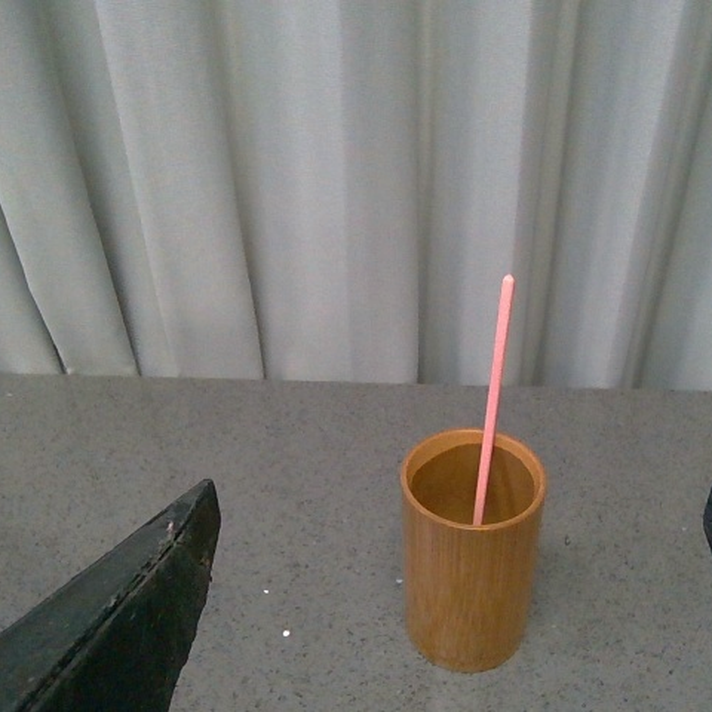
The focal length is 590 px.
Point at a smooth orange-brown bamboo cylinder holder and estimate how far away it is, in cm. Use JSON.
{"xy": [469, 574], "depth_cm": 31.4}
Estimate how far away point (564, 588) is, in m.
0.417
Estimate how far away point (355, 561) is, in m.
0.438
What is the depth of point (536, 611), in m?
0.401
